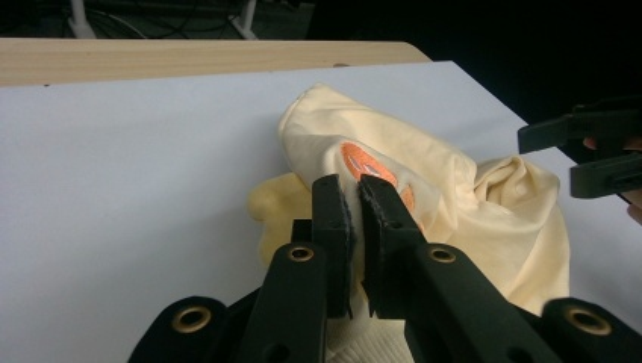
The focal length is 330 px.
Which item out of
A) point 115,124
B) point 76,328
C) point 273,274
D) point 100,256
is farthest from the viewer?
point 115,124

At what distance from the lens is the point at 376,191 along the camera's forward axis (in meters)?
0.112

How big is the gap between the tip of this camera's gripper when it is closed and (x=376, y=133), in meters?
0.122

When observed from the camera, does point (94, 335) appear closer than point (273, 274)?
No

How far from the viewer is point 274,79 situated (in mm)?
361

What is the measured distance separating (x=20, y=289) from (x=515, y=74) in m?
0.994

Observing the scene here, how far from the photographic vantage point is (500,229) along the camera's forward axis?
0.697 feet

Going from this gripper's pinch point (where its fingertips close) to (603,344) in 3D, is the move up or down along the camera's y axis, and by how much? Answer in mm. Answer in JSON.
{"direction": "down", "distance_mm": 19}

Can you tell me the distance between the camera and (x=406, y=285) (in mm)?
80

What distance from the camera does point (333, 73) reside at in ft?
1.370

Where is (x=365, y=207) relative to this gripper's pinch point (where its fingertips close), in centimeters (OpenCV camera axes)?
(0.5, 0.1, -0.8)

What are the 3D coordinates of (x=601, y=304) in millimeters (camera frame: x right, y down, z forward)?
(269, 118, 312)

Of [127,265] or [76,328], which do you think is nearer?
[76,328]

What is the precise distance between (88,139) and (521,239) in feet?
0.992

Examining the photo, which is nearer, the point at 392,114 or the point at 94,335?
the point at 94,335

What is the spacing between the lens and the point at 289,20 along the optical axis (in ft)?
6.766

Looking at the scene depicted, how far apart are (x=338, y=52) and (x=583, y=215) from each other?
1.317 feet

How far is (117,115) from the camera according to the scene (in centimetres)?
25.1

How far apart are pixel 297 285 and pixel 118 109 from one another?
10.15 inches

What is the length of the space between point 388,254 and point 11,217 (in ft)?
0.697

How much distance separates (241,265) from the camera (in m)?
0.211

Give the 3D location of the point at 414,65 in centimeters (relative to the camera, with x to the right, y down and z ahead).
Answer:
(14.9, -18.6, 52.5)

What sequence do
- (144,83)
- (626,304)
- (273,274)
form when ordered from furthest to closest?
(626,304), (144,83), (273,274)

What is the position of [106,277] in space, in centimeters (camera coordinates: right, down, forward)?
(-11.7, 5.3, 17.9)

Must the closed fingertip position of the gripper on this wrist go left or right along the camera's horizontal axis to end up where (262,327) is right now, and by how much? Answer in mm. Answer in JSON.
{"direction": "left", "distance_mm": 19}

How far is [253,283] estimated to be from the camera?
0.677 ft

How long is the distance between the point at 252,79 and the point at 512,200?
268mm
